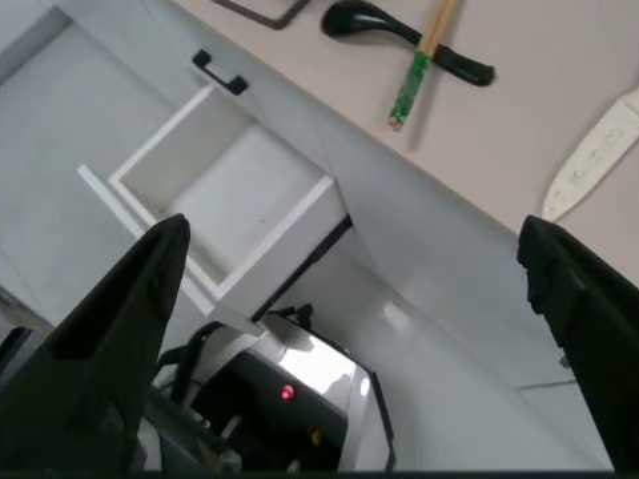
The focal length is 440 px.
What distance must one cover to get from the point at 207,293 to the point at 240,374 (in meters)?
0.33

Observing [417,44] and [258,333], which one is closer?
[417,44]

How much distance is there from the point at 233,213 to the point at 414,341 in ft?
1.72

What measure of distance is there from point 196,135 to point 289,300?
50.4 centimetres

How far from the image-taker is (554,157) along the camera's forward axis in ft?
1.06

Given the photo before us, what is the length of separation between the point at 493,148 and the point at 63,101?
1666 millimetres

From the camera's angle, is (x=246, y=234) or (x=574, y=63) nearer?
(x=574, y=63)

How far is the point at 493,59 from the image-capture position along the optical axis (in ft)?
1.19

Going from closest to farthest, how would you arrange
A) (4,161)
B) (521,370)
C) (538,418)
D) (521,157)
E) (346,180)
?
1. (521,157)
2. (346,180)
3. (521,370)
4. (538,418)
5. (4,161)

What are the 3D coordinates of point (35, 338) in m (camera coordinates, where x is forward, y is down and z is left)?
(0.416, 0.096, 0.275)

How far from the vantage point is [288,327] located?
887 mm

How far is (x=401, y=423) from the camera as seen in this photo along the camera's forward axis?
3.344 feet

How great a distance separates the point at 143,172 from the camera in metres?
0.80

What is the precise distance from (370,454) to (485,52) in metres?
0.70

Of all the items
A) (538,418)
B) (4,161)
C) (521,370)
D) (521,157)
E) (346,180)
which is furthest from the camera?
(4,161)

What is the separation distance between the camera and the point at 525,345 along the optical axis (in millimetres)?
589

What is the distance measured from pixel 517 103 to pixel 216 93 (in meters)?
0.60

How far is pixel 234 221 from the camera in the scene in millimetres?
850

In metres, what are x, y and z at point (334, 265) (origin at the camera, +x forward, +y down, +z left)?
(1.118, 0.069, -0.034)

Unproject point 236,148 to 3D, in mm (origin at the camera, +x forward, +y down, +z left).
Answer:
(898, -187, 176)

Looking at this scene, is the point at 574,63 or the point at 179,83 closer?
the point at 574,63

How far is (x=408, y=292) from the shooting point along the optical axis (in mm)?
938

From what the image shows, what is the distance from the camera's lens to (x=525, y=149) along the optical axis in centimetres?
33.0
